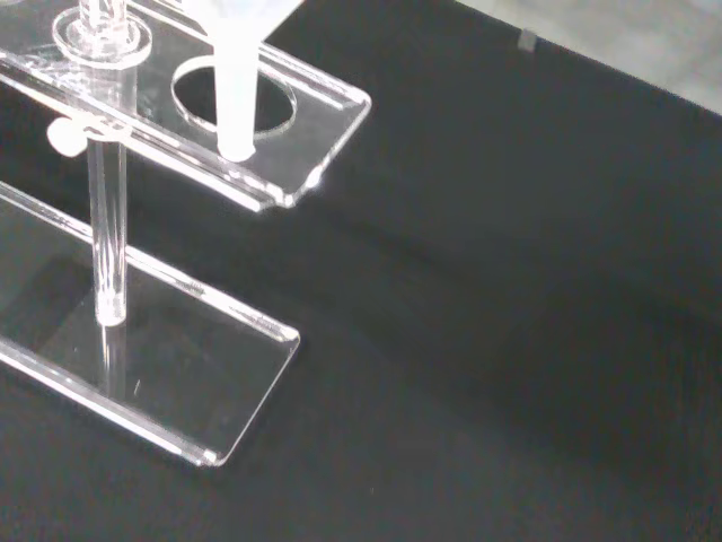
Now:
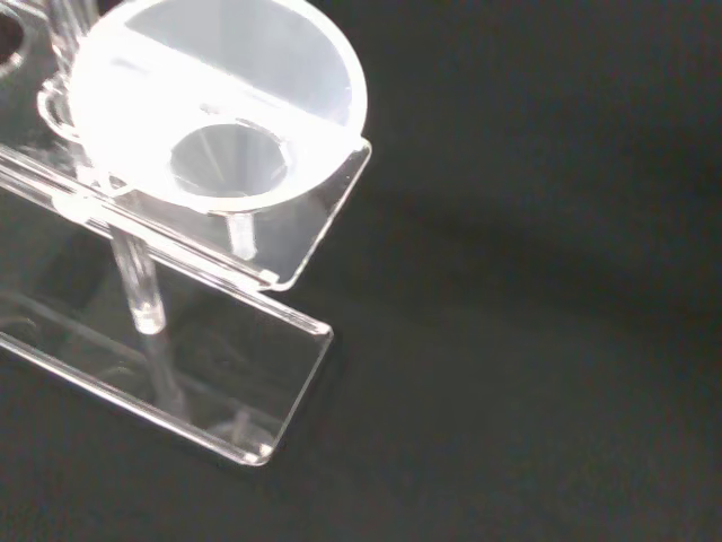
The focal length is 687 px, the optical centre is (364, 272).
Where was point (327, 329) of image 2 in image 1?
[295, 334]
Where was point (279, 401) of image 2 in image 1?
[241, 402]
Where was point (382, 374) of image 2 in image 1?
[349, 384]
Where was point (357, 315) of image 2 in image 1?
[324, 327]
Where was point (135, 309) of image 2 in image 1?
[99, 292]
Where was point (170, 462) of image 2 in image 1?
[121, 455]
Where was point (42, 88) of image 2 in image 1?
[53, 13]
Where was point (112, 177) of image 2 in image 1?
[117, 93]
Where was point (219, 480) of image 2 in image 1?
[172, 477]
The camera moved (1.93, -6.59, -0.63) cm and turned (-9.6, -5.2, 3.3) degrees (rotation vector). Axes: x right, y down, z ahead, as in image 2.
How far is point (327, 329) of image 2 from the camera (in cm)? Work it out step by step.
Match in image 1: (295, 334)
Lens distortion: small
Corrected for the turn = (295, 334) rotated by (9.6, 5.2, -3.3) degrees = (358, 221)
Parallax in y = 221 - 329 = -108 px
Pixels from centre = 221 - 272 = -51 px
Depth = (focal length * move down - pixels from centre * move ahead) / parallax = (687 * (-6.59) - (-51) * (-0.63)) / (-108) = (-4527.33 - 32.13) / (-108) = -4559.46 / (-108) = 42.2 cm
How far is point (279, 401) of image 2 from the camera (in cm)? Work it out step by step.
Match in image 1: (241, 402)
Lens distortion: small
Corrected for the turn = (241, 402) rotated by (9.6, 5.2, -3.3) degrees = (310, 289)
Parallax in y = 289 - 401 = -112 px
Pixels from centre = 289 - 272 = 17 px
Depth = (focal length * move down - pixels from centre * move ahead) / parallax = (687 * (-6.59) - 17 * (-0.63)) / (-112) = (-4527.33 - (-10.71)) / (-112) = -4516.62 / (-112) = 40.3 cm
